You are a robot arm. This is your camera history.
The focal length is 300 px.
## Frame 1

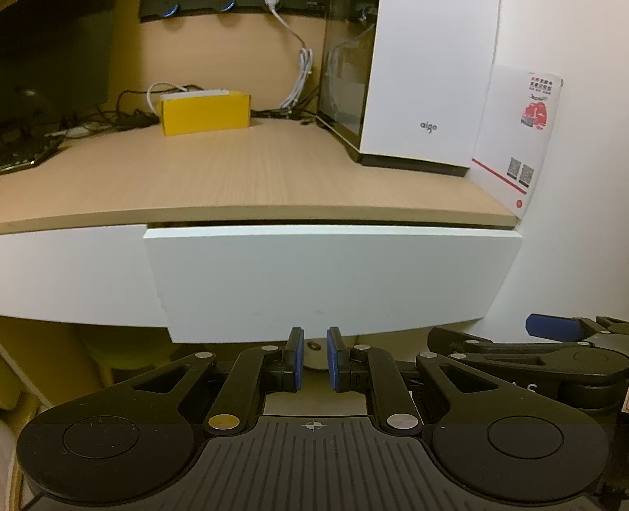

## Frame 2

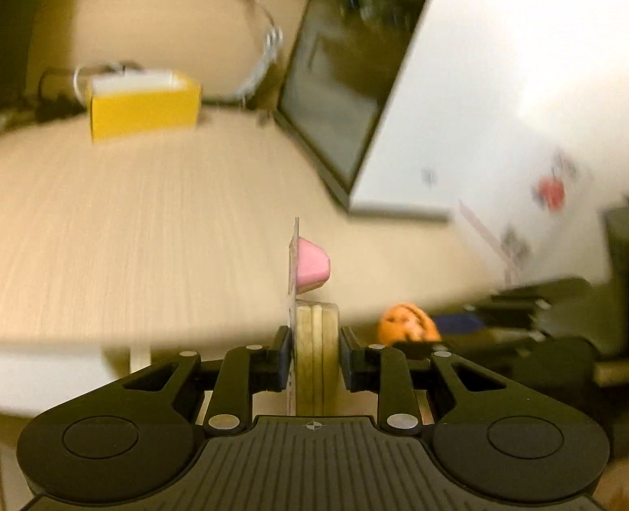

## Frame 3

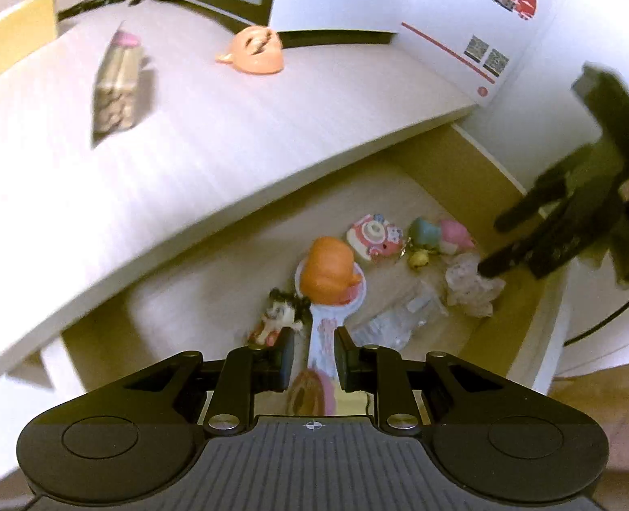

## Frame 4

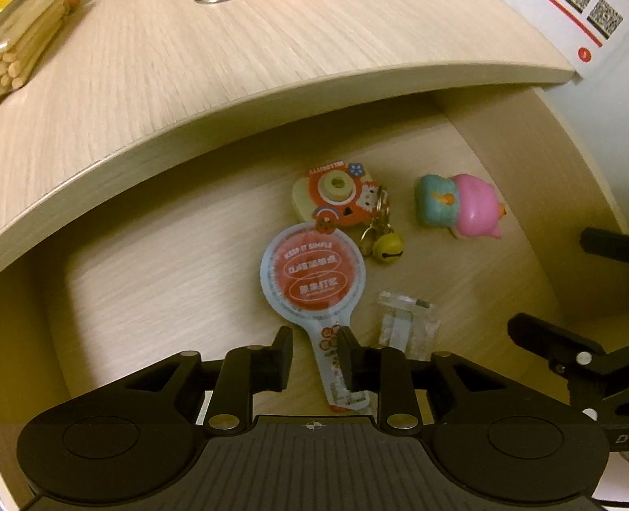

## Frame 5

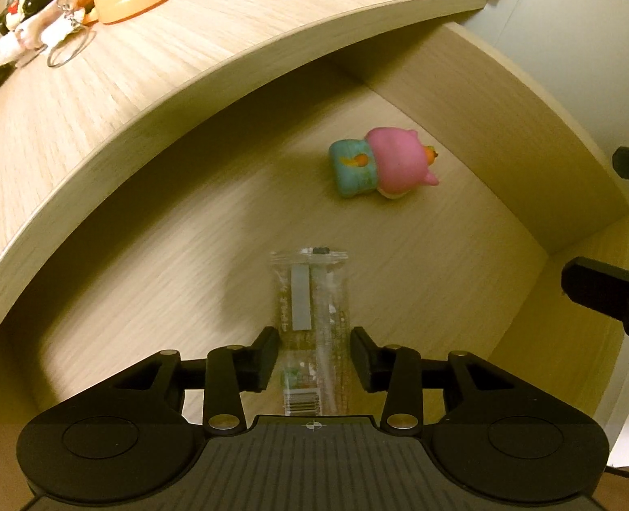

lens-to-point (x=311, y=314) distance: 16.1 centimeters.
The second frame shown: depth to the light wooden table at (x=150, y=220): 27.1 centimeters.
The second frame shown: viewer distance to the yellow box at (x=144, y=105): 36.4 centimeters.
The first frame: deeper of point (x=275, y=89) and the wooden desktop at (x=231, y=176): Point (x=275, y=89).
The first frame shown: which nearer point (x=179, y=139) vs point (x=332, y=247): Point (x=332, y=247).
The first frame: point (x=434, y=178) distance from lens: 41.9 centimeters.
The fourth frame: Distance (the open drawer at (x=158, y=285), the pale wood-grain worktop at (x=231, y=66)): 15.0 centimeters.
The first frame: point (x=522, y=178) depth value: 33.4 centimeters.
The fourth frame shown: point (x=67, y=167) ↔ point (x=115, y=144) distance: 2.1 centimeters.
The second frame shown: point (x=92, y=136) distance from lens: 33.8 centimeters.
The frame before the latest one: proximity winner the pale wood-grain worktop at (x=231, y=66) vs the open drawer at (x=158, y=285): The pale wood-grain worktop.
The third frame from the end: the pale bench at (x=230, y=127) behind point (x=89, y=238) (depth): 6.1 centimeters.
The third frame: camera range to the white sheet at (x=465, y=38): 27.7 centimeters.
